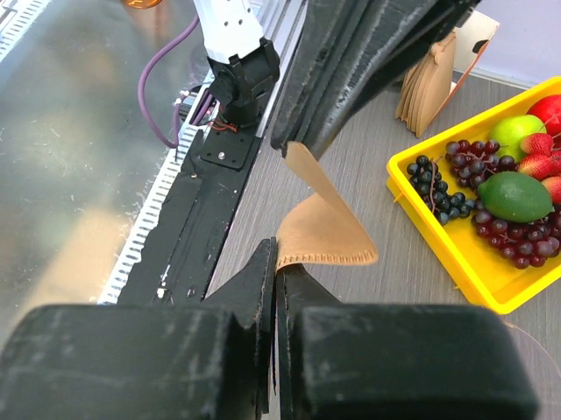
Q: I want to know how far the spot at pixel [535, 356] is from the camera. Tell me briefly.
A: 0.454 m or so.
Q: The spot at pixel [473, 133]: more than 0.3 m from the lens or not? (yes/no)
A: Yes
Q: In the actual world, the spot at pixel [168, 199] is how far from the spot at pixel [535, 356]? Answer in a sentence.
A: That's roughly 0.549 m.
